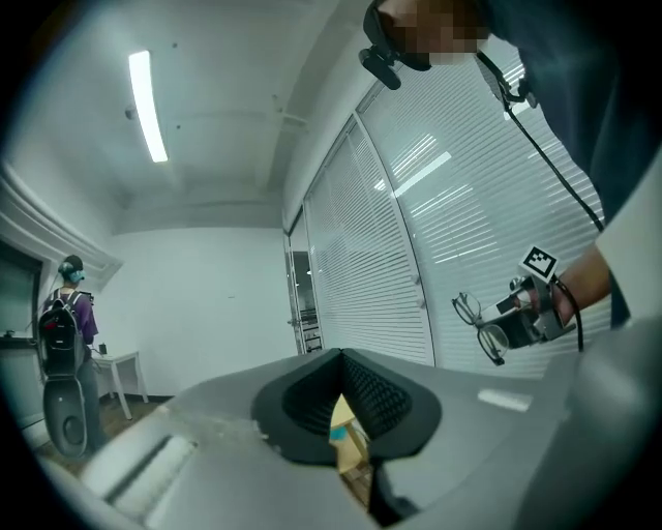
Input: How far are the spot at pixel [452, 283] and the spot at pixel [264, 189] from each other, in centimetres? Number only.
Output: 308.8
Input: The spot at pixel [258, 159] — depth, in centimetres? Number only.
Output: 194.6
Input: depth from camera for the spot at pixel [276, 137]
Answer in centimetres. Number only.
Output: 165.7
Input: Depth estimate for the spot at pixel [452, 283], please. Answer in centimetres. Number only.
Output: 48.3
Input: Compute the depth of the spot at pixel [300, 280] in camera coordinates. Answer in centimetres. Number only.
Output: 264.0
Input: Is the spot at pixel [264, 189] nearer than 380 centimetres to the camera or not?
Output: Yes
